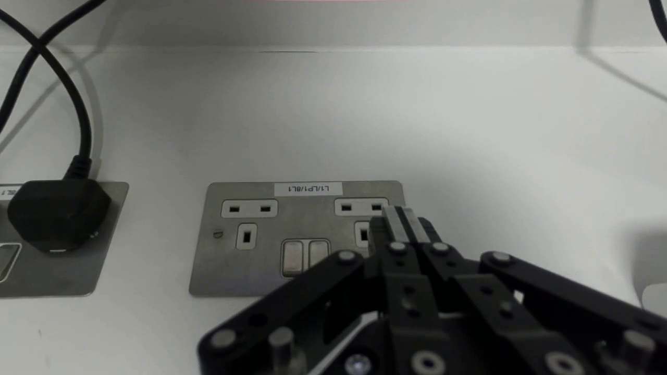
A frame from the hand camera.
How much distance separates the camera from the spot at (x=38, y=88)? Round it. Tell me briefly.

The z-distance from the camera to the spot at (x=38, y=88) is 32 cm.

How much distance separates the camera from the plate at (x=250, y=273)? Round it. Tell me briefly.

The z-distance from the camera to the plate at (x=250, y=273) is 23 cm.

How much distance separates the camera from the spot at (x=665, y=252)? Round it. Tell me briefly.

The z-distance from the camera to the spot at (x=665, y=252) is 25 cm.

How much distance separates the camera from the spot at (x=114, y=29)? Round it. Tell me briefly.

The z-distance from the camera to the spot at (x=114, y=29) is 34 cm.

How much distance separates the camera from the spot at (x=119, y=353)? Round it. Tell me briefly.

The z-distance from the camera to the spot at (x=119, y=353) is 20 cm.

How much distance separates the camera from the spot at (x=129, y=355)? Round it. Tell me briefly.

The z-distance from the camera to the spot at (x=129, y=355) is 20 cm.

